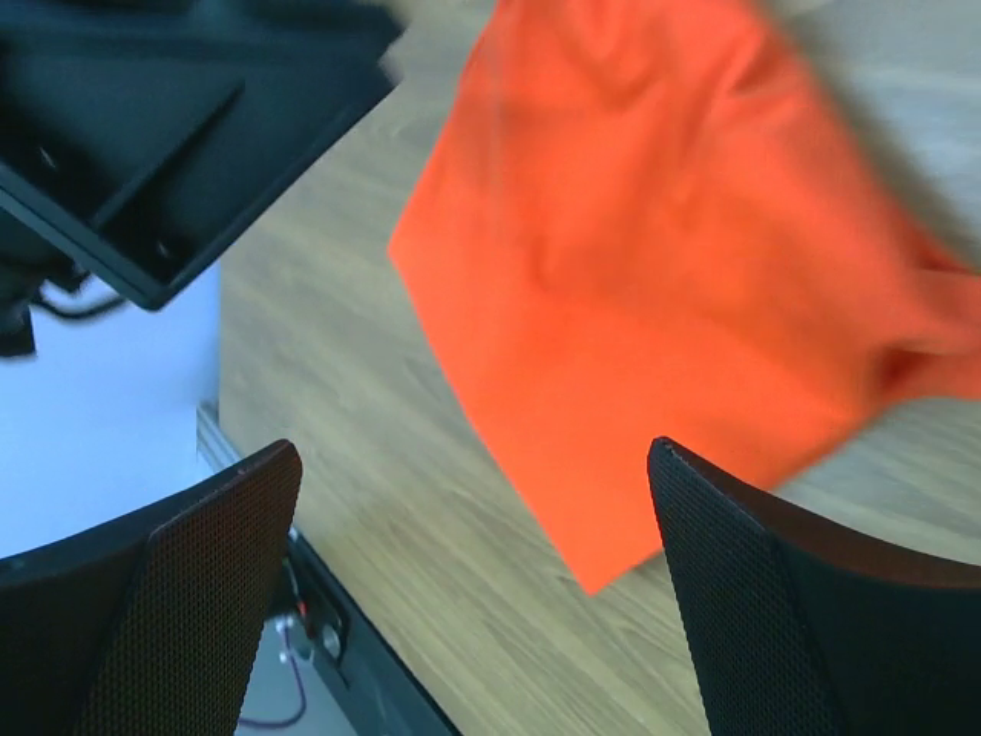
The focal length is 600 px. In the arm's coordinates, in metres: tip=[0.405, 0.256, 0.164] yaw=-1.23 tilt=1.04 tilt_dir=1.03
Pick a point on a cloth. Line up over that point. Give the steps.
Cloth: at (649, 241)
Where the gripper would land: (719, 387)
Error right in the image: about -0.029 m
Error up in the image: about 0.057 m
Image right, in the arm's axes = (cos(yaw), sin(yaw)) = (cos(-1.23), sin(-1.23)) = (0.334, -0.942)
Image up, in the arm's axes = (-sin(yaw), cos(yaw)) = (0.942, 0.334)
Move = error right * image right + error up * image up = -0.029 * (0.334, -0.942) + 0.057 * (0.942, 0.334) = (0.044, 0.046) m
New position = tip + move = (0.405, 0.256) + (0.044, 0.046) = (0.449, 0.302) m
Length of the move = sqrt(0.044^2 + 0.046^2) = 0.064 m
Lined up before moving (within 0.02 m)? 0.064 >= 0.02, so no
